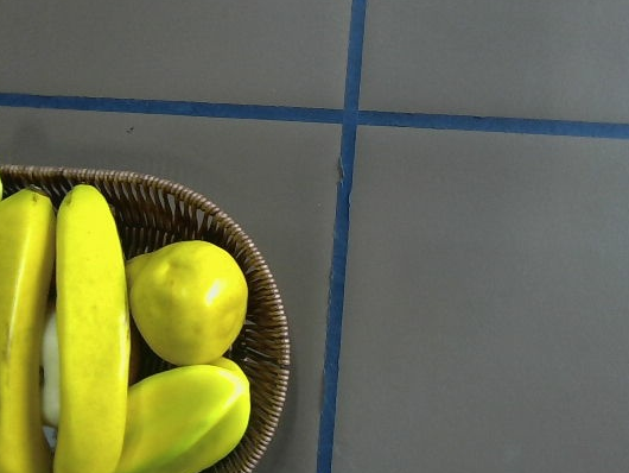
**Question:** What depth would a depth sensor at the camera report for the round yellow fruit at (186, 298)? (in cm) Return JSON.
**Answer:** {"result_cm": 30.9}

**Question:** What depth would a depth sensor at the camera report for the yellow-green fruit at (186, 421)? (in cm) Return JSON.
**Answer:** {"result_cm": 31.8}

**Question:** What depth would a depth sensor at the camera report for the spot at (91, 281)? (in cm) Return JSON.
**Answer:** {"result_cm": 31.2}

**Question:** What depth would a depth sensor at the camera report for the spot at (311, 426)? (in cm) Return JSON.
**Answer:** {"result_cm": 38.0}

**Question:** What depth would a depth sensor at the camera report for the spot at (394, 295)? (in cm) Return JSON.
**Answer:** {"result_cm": 37.5}

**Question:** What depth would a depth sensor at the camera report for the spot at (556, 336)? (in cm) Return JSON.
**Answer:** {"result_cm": 36.1}

